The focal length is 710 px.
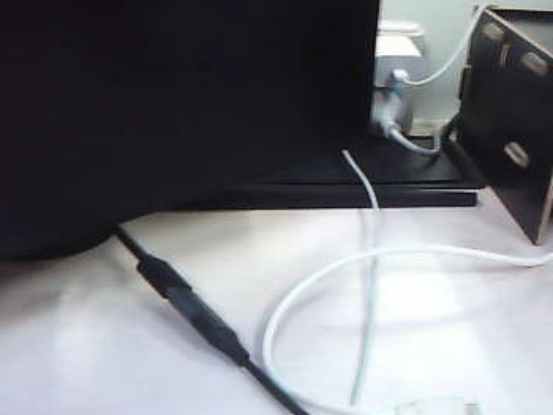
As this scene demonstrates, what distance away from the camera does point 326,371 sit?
35.5cm

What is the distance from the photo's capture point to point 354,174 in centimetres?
55.6

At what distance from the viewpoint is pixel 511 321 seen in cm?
39.5

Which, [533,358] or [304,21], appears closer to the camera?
[533,358]

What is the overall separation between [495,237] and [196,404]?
0.252 m

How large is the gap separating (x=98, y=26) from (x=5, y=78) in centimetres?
4.7

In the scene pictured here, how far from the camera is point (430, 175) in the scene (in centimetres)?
56.4

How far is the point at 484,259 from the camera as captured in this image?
0.458m

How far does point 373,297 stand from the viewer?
0.414 m

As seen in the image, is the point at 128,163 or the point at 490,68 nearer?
the point at 128,163

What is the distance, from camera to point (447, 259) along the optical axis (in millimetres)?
457

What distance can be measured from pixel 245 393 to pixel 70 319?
0.111 m

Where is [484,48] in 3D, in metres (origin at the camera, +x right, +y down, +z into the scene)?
(0.166, -0.128, 0.567)

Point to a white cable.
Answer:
(438, 412)

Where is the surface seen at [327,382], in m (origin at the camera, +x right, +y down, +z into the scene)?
(0.025, 0.086, 0.348)

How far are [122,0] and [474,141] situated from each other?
338mm

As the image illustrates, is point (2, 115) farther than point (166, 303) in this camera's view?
No

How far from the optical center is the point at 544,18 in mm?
576
